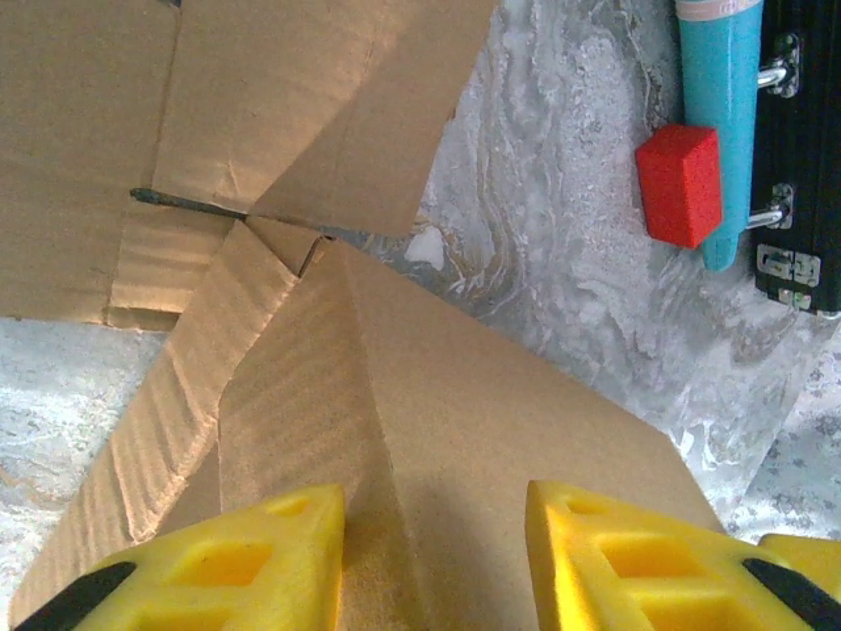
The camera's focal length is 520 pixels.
camera frame is x right, y down, z forward. where is the blue cylinder, in inches?
5.2, -5.1, 9.1
